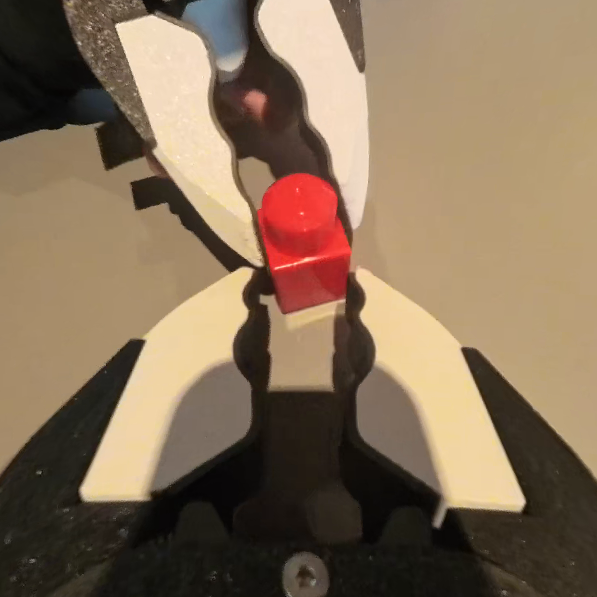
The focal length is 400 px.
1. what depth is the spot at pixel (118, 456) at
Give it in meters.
Estimated at 0.067 m.
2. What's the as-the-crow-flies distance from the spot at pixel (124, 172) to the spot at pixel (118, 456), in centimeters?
It's about 21.4 cm.
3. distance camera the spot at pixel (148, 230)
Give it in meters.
0.218 m from the camera.
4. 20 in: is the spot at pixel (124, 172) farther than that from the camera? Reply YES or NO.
NO.
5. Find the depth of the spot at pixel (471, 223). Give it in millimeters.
Around 194 mm.
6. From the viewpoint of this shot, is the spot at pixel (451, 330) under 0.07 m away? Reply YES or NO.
NO.
